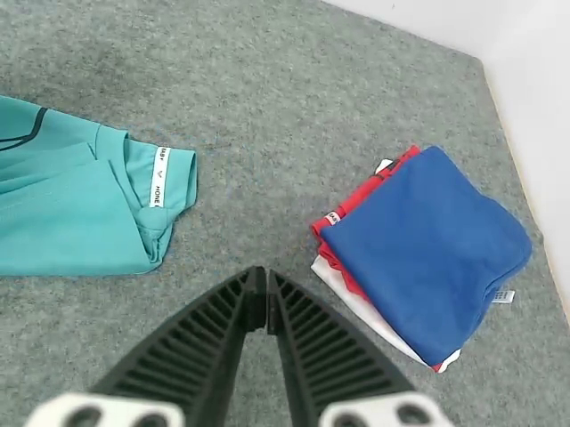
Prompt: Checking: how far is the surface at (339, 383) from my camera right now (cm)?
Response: 9 cm.

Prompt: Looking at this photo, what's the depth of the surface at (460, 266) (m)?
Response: It's about 0.35 m away.

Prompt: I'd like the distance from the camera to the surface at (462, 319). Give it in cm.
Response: The camera is 32 cm from the surface at (462, 319).

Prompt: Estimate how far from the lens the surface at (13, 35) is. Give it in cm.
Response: Estimated at 33 cm.

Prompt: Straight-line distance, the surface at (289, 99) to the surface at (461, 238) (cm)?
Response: About 22 cm.

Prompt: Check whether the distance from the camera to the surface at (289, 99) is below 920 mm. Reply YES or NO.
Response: YES

